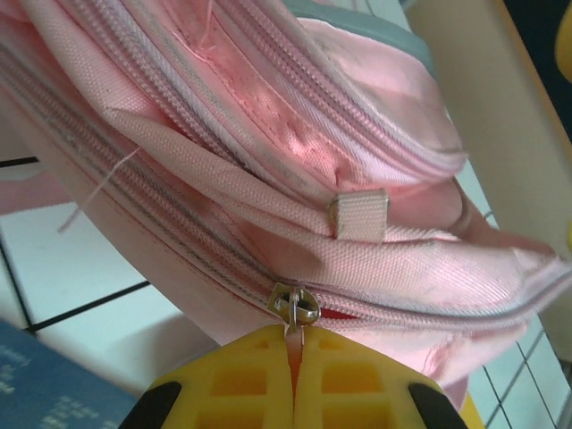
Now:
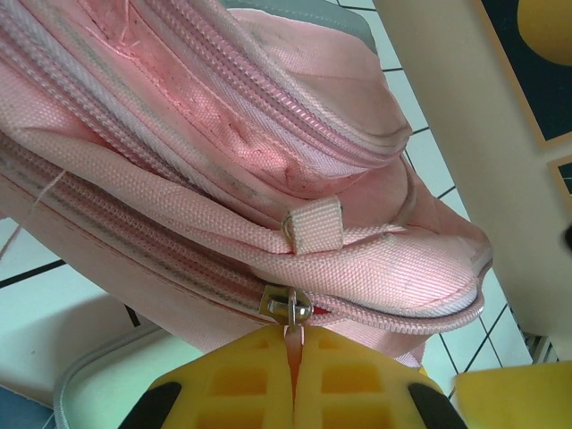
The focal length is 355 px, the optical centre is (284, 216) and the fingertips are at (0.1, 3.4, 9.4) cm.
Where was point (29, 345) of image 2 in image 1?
[133, 352]
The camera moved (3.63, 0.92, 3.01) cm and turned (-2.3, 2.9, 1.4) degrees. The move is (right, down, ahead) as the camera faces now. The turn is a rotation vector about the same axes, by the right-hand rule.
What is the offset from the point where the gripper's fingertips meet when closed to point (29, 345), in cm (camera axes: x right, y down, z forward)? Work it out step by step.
Match in image 1: (133, 352)
Lens distortion: small
With the camera's turn undone = (133, 352) rotated by (2.3, -2.9, -1.4) degrees = (117, 343)
Parallax in x = 117 − 29 = 88 px
Pixels from centre = 117 − 284 = -167 px
Depth = (focal length × move right − pixels from centre × move ahead) ÷ parallax = (355 × 3.63 − (-167) × 3.01) ÷ 88 = (1288.65 − (-502.67)) ÷ 88 = 1791.32 ÷ 88 = 20.4 cm
Right of the camera ≈ -14.9 cm
Down from the camera ≈ 7.5 cm
Offset = (right, down, depth) − fingertips = (-14.9, 7.5, 20.4) − (0.1, 3.4, 9.4) = (-15.0, 4.1, 11.0) cm
Between the fingers? no
